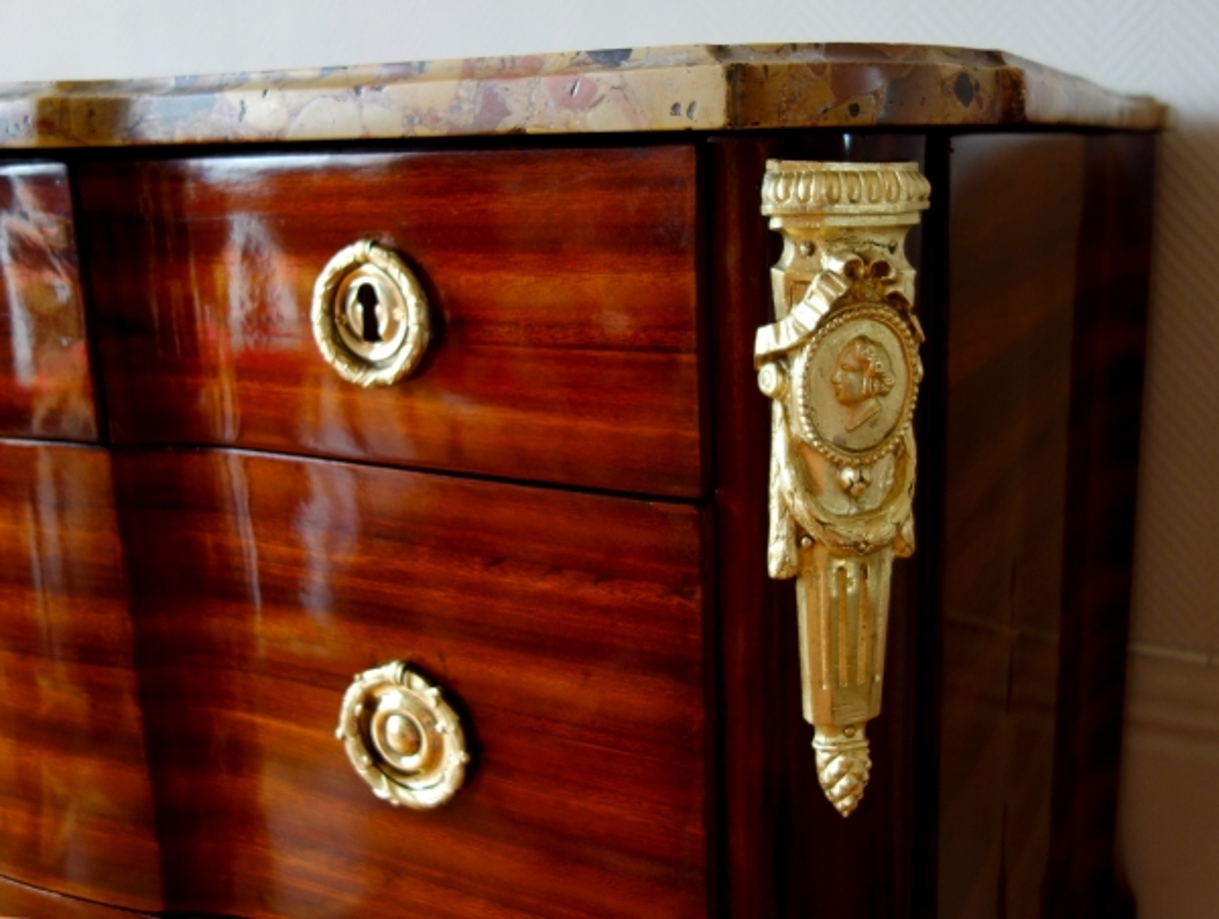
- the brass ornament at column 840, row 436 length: 237 mm
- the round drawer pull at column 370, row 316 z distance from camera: 838 mm
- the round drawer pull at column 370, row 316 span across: 60 mm
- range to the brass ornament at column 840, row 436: 731 mm
